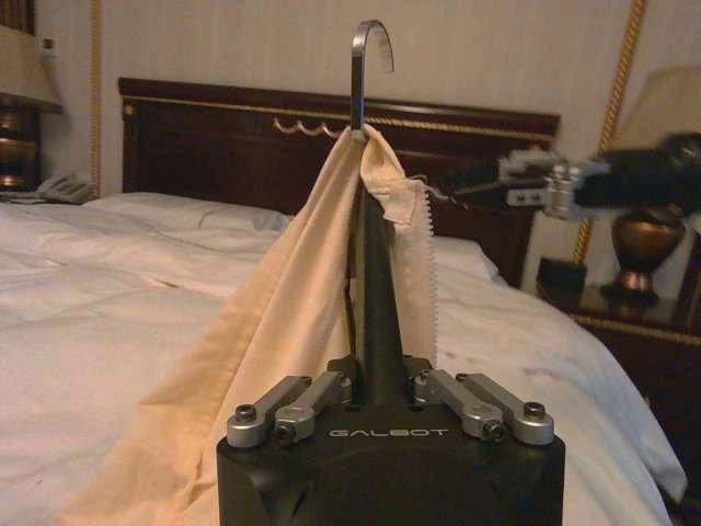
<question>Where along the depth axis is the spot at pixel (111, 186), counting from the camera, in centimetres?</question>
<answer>224.7 centimetres</answer>
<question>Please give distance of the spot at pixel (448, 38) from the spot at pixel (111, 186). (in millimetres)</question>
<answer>1799 millimetres</answer>
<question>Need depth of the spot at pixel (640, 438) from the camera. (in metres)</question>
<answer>0.694 metres</answer>
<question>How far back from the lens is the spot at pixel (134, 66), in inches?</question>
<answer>82.5 inches</answer>
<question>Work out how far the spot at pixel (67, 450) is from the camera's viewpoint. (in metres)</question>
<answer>0.408 metres</answer>
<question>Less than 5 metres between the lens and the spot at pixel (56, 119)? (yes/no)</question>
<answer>Yes</answer>
